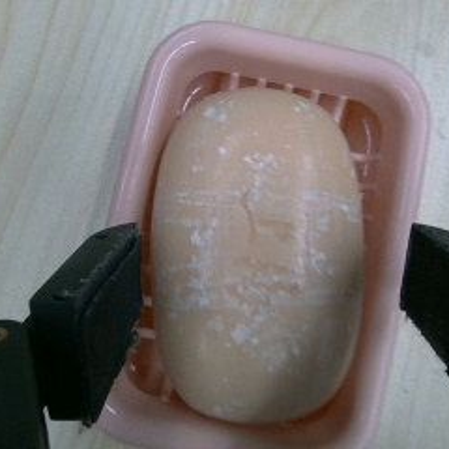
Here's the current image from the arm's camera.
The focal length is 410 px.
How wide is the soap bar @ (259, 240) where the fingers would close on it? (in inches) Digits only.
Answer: 2.2
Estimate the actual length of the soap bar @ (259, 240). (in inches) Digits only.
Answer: 3.5
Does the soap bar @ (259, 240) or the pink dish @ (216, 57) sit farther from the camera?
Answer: pink dish
